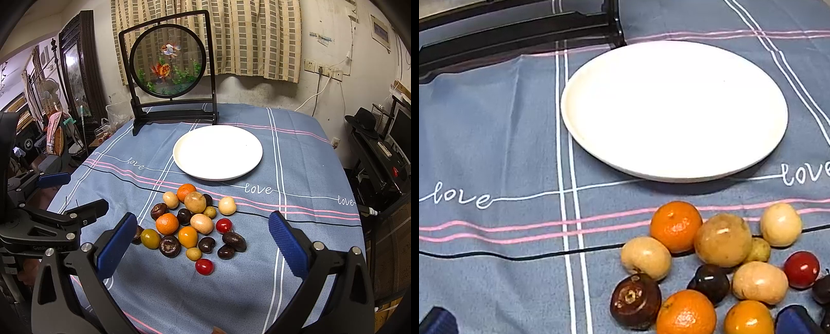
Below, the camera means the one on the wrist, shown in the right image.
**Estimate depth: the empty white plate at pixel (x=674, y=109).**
464 mm.

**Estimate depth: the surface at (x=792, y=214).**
321 mm.

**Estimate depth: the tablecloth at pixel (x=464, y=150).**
433 mm.

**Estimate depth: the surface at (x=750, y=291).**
276 mm.

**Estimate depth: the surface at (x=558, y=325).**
292 mm.

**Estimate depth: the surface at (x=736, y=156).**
403 mm.

